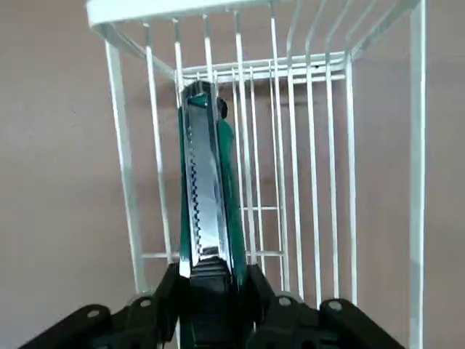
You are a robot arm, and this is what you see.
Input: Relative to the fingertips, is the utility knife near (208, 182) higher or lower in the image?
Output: higher
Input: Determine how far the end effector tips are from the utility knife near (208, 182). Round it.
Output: 0.05 m
